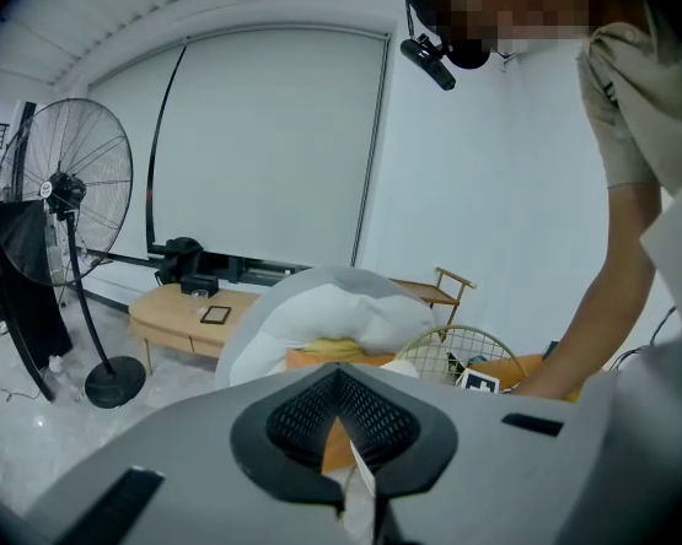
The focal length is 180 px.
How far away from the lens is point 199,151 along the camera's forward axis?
1.03 m

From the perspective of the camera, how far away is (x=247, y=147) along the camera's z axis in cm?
106.1

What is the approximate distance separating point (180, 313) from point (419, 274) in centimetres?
142.1

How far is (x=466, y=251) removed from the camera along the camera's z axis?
3.823 feet

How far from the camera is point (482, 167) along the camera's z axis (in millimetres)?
1011

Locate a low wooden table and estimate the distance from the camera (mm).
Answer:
(181, 317), 721 mm

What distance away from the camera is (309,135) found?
1.07 m

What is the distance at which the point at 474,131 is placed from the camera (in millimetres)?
941

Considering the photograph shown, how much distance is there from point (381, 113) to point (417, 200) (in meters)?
0.65

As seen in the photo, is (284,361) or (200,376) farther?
(200,376)

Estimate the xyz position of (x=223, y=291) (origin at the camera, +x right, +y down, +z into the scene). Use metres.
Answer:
(-0.745, 0.122, 1.050)

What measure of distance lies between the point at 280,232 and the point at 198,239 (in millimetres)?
681

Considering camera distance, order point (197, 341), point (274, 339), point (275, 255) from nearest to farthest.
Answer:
point (274, 339)
point (197, 341)
point (275, 255)

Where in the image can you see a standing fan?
(64, 195)

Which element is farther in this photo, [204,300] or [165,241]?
[165,241]

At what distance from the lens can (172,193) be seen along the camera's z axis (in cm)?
108.8

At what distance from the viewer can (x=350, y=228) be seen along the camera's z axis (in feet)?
4.16

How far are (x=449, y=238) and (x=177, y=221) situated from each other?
79.78 inches

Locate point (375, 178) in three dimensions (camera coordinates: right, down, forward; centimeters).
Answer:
(21.6, -58.4, 107.0)
